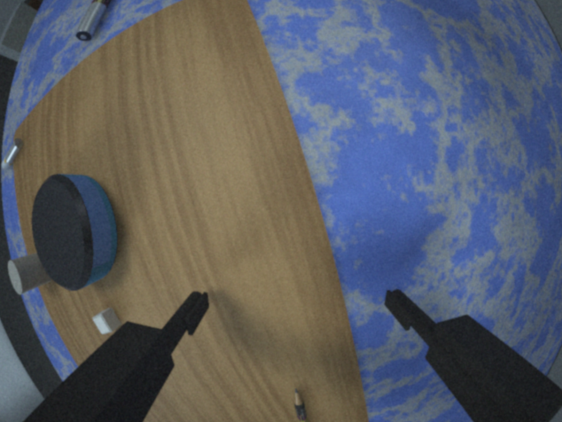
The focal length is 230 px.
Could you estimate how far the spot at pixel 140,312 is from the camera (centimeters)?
Approximately 14.3 cm.

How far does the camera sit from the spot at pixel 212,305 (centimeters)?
14.1 cm.

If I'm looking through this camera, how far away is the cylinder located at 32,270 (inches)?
4.7 in from the camera.

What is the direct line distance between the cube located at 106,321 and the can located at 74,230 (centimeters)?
About 8.1 cm apart.

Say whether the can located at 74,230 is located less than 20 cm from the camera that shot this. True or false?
true

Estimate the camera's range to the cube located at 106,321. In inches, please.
Depth: 5.1 in.

